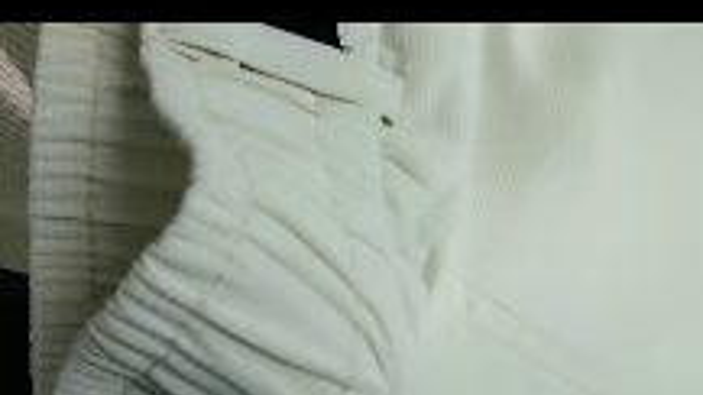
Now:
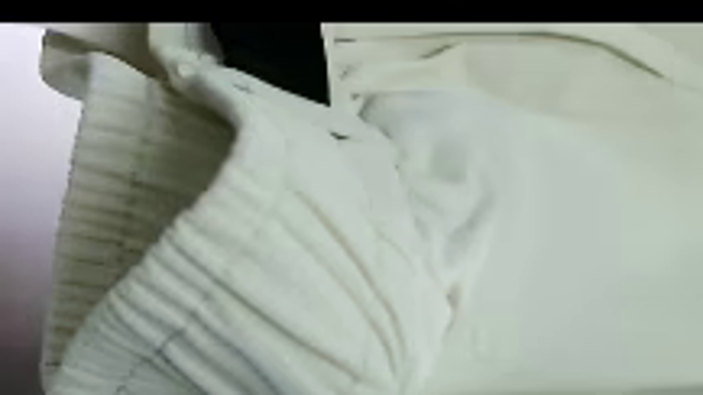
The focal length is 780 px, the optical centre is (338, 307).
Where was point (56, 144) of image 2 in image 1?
out of view
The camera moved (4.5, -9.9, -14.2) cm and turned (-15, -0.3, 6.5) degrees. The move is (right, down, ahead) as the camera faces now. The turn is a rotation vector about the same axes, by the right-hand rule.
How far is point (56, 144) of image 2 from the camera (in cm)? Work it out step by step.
Same point in image 1: out of view, so can't triangulate
Estimated depth ≈ 28.4 cm
